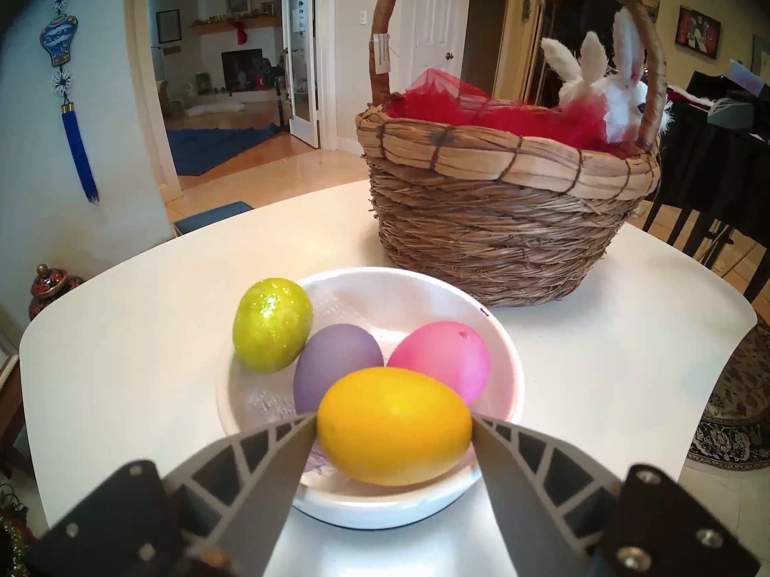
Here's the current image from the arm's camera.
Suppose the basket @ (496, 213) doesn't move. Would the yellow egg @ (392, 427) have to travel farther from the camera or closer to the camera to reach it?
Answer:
farther
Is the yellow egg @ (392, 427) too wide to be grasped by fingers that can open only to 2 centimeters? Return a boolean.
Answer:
true
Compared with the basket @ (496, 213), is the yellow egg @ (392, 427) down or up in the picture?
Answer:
down
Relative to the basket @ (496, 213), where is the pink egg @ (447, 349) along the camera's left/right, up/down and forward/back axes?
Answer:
left 4.1 centimeters, then down 8.1 centimeters, then back 6.4 centimeters
